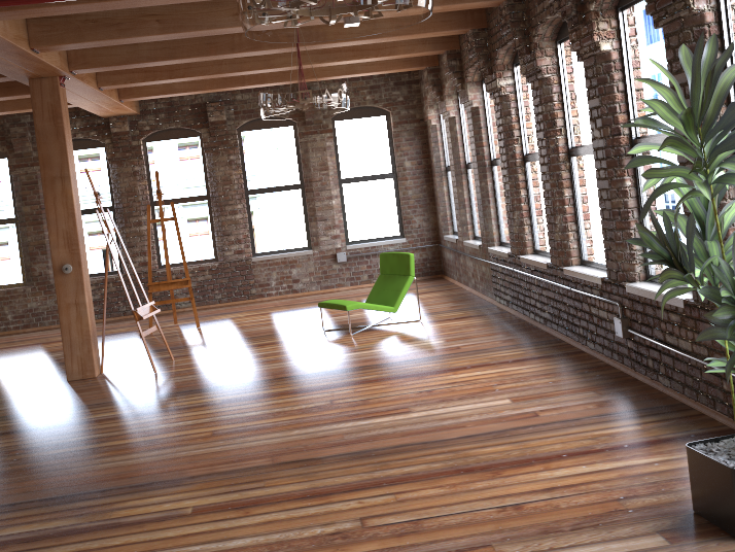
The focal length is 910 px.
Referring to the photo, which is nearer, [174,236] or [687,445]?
[687,445]

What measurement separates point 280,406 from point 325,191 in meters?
7.45

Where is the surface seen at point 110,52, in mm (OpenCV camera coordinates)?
(-2607, -2270, 9117)

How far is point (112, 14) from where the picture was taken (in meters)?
7.68

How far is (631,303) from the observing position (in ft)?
21.8

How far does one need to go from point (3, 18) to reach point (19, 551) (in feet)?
12.2

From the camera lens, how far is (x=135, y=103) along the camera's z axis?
44.2ft

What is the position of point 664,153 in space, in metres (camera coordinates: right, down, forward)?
(2.01, -0.82, 6.11)

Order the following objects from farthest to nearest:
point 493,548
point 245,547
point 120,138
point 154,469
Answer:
point 120,138 > point 154,469 > point 245,547 > point 493,548

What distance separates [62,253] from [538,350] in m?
4.82

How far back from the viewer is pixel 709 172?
145 inches

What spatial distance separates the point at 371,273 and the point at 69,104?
5226 mm

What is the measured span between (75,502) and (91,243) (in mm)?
9248

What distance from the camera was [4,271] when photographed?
14069 millimetres

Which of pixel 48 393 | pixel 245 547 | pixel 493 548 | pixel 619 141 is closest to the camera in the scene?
pixel 493 548

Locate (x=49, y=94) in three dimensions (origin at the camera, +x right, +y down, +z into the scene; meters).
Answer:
(-3.20, -1.83, 9.09)

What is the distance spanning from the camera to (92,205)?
46.4ft

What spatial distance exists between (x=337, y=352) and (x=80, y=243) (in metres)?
2.85

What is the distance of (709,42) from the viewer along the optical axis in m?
3.68

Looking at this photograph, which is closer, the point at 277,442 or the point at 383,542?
the point at 383,542

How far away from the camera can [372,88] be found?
46.5 ft

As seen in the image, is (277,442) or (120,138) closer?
(277,442)

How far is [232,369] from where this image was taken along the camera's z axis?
8.98m
